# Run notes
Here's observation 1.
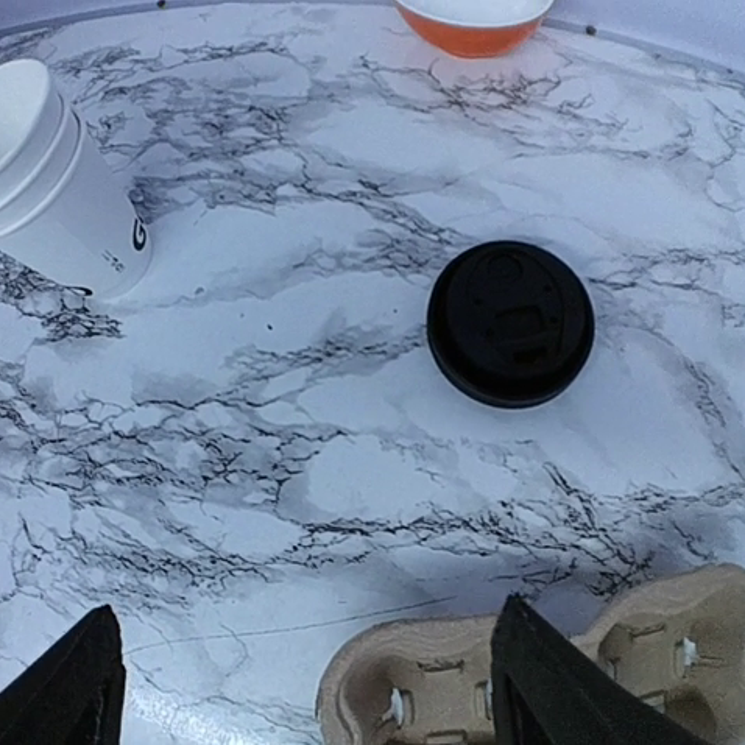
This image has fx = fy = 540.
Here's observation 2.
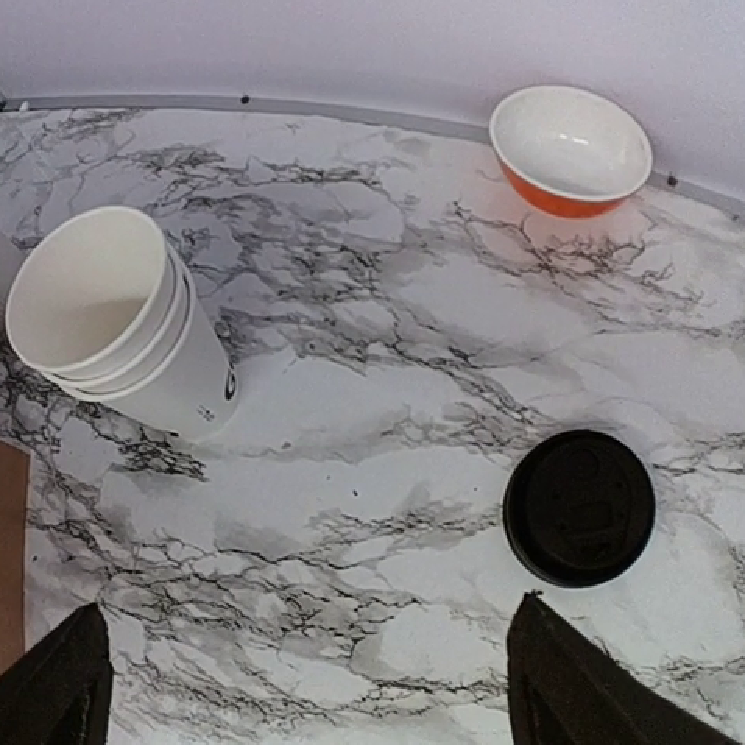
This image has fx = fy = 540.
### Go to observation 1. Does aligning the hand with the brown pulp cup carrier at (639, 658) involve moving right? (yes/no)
yes

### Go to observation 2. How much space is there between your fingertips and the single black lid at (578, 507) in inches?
approx 8.6 inches

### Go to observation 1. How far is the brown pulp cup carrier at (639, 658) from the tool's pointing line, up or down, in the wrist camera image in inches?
Target offset 5.2 inches down.

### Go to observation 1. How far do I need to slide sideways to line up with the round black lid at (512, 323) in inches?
I'd say 4.1 inches to the right.

